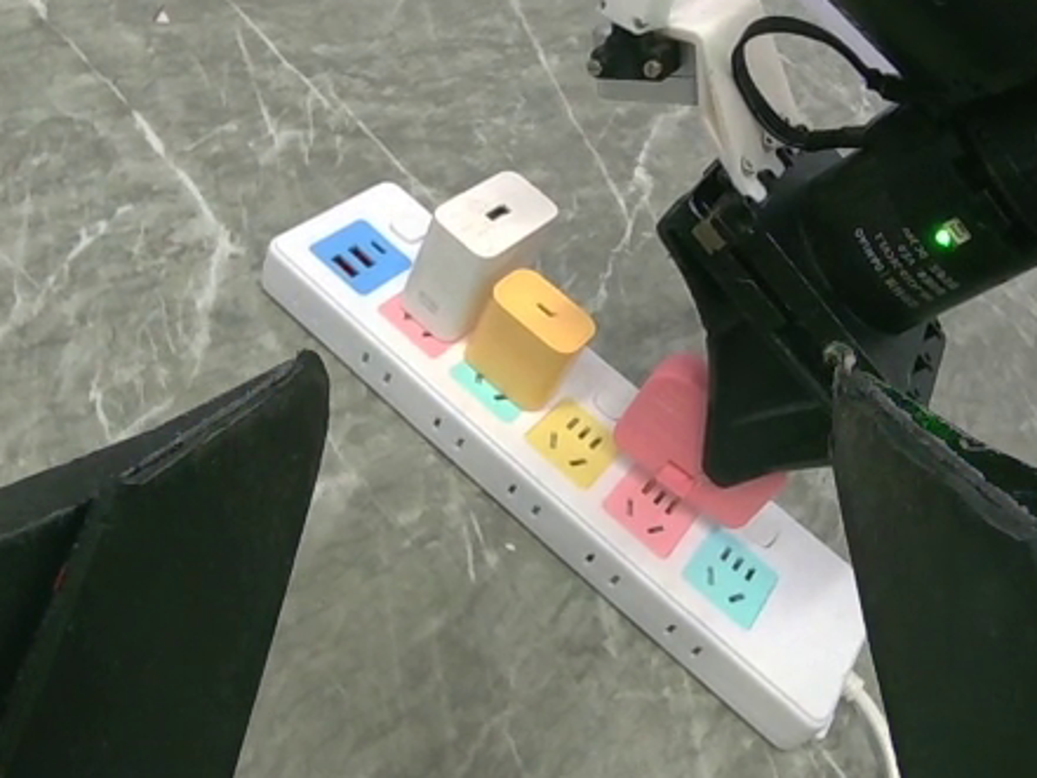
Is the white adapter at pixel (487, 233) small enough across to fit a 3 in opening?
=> Yep.
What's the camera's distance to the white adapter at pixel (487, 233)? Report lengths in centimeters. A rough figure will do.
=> The camera is 37 cm from the white adapter at pixel (487, 233).
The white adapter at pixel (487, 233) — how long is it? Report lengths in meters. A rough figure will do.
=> It measures roughly 0.07 m.
